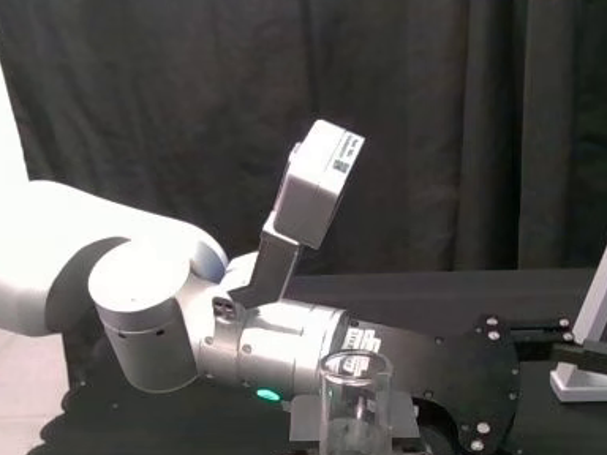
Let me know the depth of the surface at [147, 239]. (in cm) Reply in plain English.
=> The distance from the camera to the surface at [147, 239] is 39.1 cm.
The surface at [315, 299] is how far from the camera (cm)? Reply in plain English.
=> The camera sees the surface at [315, 299] at a depth of 68.3 cm.
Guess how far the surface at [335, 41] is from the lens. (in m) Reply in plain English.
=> The distance between the lens and the surface at [335, 41] is 1.129 m.
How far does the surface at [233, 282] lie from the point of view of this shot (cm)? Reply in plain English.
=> The surface at [233, 282] sits 33.2 cm from the camera.
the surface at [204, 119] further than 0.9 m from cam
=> Yes
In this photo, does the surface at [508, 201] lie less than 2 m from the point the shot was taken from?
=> Yes
